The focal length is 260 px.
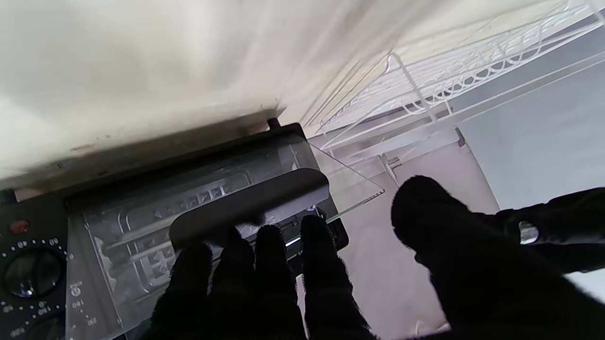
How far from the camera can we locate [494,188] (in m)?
0.906

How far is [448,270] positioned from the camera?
0.203 ft

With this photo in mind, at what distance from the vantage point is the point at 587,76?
2.293 ft

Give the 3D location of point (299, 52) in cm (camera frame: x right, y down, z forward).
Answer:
(0.6, -9.3, 20.7)

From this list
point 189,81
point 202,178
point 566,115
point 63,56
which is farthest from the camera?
point 566,115

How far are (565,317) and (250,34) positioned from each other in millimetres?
174

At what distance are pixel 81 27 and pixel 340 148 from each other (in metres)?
0.667

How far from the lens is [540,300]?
1.85 inches

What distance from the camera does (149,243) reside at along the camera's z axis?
25.5cm

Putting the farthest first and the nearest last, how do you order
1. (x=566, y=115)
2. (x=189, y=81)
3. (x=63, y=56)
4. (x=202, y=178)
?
1. (x=566, y=115)
2. (x=202, y=178)
3. (x=189, y=81)
4. (x=63, y=56)

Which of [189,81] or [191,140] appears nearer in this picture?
[189,81]

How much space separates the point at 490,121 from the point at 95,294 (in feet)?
3.694

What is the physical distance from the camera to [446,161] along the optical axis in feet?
2.802

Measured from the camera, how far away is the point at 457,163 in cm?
86.3

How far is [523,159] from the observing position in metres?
0.846

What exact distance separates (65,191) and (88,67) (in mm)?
154

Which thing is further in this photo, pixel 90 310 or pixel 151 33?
pixel 90 310

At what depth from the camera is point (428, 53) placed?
0.351 m

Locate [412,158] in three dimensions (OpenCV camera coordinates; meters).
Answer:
(0.386, -0.032, 0.822)

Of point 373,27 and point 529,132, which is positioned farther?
point 529,132

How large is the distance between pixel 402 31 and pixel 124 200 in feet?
1.039

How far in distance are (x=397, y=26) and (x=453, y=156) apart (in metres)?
0.782

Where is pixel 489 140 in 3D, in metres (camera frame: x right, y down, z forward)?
(0.696, -0.099, 0.902)
